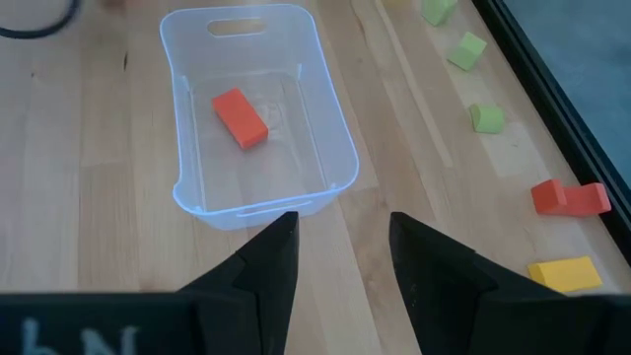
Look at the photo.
If the camera turned away from the small yellow block near column 568, row 275 by mistake, from which edge of the view would the small yellow block near column 568, row 275 leave, right or left?
right
In an upside-down mirrored copy of this picture, flipped only top to bottom, which half holds the small yellow block near column 568, row 275: left or right?
right
